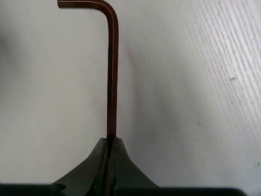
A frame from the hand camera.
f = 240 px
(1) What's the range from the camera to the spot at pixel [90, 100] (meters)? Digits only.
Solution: 0.274
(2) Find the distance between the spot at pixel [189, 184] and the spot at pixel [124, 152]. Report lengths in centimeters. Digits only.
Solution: 17.0
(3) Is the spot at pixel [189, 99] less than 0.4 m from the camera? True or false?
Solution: True.
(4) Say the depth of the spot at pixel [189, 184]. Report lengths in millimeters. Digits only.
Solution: 254
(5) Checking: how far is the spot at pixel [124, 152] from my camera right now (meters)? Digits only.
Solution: 0.114
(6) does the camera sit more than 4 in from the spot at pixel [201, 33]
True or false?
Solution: True.
